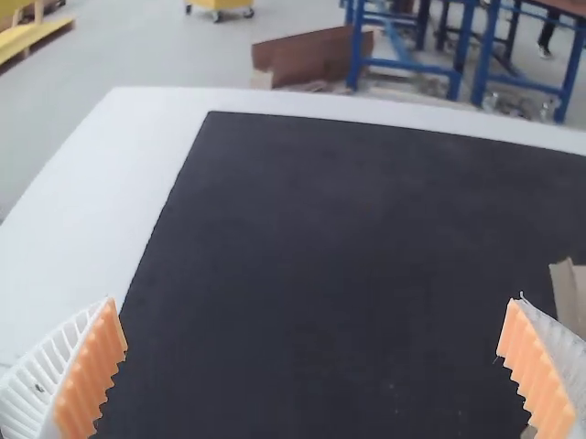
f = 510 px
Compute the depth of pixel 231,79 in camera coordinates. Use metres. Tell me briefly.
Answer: Maybe 3.11 m.
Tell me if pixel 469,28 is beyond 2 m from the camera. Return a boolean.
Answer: true
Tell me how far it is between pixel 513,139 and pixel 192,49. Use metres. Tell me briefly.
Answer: Somewhere around 3.17 m.
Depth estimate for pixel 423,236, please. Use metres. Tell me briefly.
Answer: 0.66 m.
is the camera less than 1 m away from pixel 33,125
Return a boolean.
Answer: false
